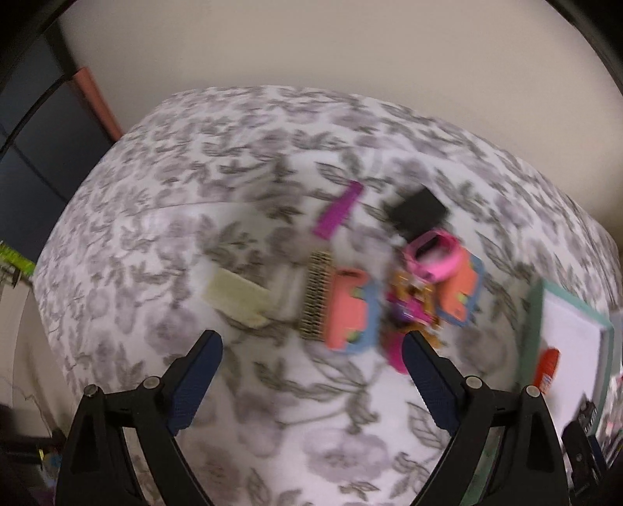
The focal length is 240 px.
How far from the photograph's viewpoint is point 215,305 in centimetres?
22.3

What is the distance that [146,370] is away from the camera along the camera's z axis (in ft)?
0.654

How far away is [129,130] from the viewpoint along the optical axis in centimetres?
45.0

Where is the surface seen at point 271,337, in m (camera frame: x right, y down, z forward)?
(-0.035, 0.063, 0.207)

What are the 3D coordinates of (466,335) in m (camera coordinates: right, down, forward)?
(0.149, 0.065, 0.187)

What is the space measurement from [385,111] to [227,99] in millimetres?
333

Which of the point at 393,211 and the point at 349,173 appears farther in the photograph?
the point at 349,173

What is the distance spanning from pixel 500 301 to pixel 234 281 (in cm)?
28.2

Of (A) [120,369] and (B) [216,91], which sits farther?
(B) [216,91]

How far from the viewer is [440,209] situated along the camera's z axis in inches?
8.25

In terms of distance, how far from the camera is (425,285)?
18.7 centimetres

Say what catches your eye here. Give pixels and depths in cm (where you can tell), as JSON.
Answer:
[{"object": "brown comb", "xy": [316, 294], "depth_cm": 20.3}, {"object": "purple comb", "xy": [338, 209], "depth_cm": 24.3}, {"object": "orange bottle", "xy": [547, 370]}, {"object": "floral bedspread", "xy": [233, 164], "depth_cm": 30.3}, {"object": "black block", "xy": [418, 209], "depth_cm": 21.4}, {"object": "cream block", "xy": [237, 297], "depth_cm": 22.5}]

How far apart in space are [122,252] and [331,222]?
294 mm

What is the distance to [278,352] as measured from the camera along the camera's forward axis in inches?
7.92

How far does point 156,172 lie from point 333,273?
0.353 m

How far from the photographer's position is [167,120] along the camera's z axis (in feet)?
1.368

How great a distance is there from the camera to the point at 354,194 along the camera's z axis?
249 mm
